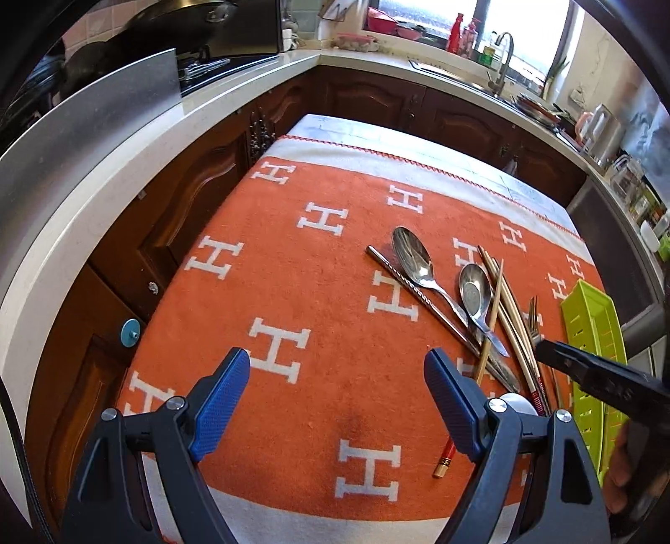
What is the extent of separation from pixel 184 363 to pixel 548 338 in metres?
0.38

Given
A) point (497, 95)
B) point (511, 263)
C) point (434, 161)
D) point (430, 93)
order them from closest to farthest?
point (511, 263) < point (434, 161) < point (430, 93) < point (497, 95)

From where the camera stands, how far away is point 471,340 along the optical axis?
0.688ft

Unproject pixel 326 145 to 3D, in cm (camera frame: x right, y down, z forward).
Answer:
(-1.0, -21.7, 36.3)

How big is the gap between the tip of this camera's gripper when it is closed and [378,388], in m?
0.07

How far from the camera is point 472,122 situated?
64.2cm

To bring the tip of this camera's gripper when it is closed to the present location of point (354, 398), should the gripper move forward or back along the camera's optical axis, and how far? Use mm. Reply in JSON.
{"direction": "forward", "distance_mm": 45}

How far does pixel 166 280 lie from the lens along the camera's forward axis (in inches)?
12.05

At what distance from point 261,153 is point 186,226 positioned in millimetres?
260

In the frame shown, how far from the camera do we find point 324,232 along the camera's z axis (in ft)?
0.85

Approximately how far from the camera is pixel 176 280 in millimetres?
208

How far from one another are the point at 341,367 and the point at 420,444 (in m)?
0.09

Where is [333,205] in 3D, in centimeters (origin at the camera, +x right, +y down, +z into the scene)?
(0.0, -8.9, 28.3)

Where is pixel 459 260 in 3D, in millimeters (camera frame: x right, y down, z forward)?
(140, -27, 263)

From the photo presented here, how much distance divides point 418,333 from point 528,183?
0.97 metres

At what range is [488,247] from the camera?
11.18 inches

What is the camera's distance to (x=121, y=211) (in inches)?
6.81

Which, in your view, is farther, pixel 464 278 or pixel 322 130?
pixel 322 130

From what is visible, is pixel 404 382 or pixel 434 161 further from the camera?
pixel 434 161

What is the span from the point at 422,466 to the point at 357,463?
51mm

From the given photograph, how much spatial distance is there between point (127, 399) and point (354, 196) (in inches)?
12.47

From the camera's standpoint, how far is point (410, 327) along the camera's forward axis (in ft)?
0.70

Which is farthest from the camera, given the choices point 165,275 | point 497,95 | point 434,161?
point 497,95

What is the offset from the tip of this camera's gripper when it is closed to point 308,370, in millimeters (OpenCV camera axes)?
(-18, 29, 52)

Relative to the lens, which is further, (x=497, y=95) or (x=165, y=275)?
(x=497, y=95)

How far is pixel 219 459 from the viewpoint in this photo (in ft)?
0.45

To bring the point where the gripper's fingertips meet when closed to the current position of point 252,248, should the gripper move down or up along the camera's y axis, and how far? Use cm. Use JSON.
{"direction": "up", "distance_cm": 6.9}
